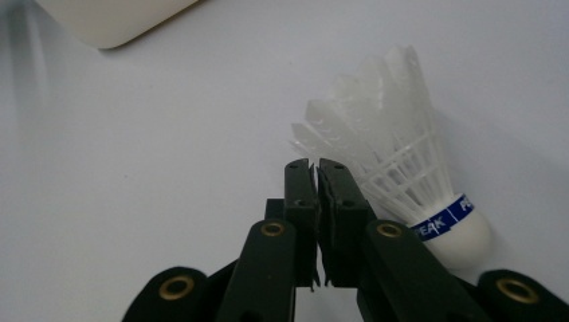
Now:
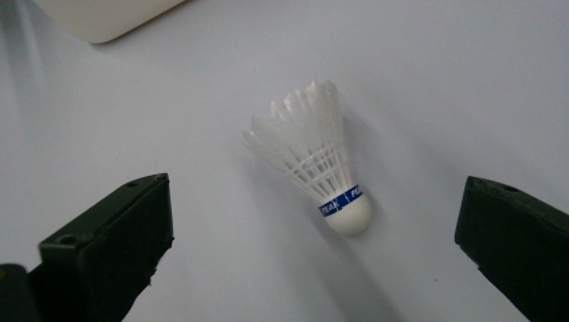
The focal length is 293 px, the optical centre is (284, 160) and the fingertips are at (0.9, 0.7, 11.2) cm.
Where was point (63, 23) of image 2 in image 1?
[70, 27]
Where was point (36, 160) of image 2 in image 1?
[33, 181]
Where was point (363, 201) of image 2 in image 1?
[477, 219]
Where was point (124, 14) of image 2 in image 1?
[135, 12]
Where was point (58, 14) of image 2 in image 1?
[64, 16]
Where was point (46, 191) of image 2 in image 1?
[42, 219]
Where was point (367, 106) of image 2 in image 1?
[447, 96]
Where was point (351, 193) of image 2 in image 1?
[461, 206]
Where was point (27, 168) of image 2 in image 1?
[22, 192]
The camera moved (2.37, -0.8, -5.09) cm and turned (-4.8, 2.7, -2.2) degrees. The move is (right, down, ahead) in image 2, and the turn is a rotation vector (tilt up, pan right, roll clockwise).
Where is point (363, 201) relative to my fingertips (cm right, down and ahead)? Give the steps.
Match in image 1: (477, 219)
Lens distortion: small
Corrected for the turn = (477, 219) rotated by (4.8, -2.7, 2.2) degrees = (453, 199)
Parallax in x = 453 − 363 = 90 px
Pixels from centre = 453 − 284 = 169 px
Depth = (focal length × move right − pixels from centre × move ahead) / parallax = (293 × 2.37 − 169 × (-5.09)) / 90 = (694.41 − (-860.21)) / 90 = 1554.62 / 90 = 17.3 cm
Right of the camera = (x − centre x) × depth / focal length = (363 − 284) × 17.3 / 293 = 4.7 cm
Down from the camera = (y − centre y) × depth / focal length = (201 − 160) × 17.3 / 293 = 2.4 cm
Offset = (right, down, depth) − fingertips = (4.7, 2.4, 17.3) − (0.9, 0.7, 11.2) = (3.8, 1.7, 6.1) cm
Between the fingers? no
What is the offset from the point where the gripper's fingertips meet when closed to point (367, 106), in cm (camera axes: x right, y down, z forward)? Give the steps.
Match in image 1: (447, 96)
Lens distortion: small
Corrected for the turn = (447, 96) rotated by (4.8, -2.7, 2.2) degrees = (435, 78)
Parallax in x = 435 − 367 = 68 px
Pixels from centre = 435 − 284 = 151 px
Depth = (focal length × move right − pixels from centre × move ahead) / parallax = (293 × 2.37 − 151 × (-5.09)) / 68 = (694.41 − (-768.59)) / 68 = 1463 / 68 = 21.5 cm
Right of the camera = (x − centre x) × depth / focal length = (367 − 284) × 21.5 / 293 = 6.1 cm
Down from the camera = (y − centre y) × depth / focal length = (106 − 160) × 21.5 / 293 = -4.0 cm
Offset = (right, down, depth) − fingertips = (6.1, -4.0, 21.5) − (0.9, 0.7, 11.2) = (5.2, -4.7, 10.3) cm
Between the fingers? no
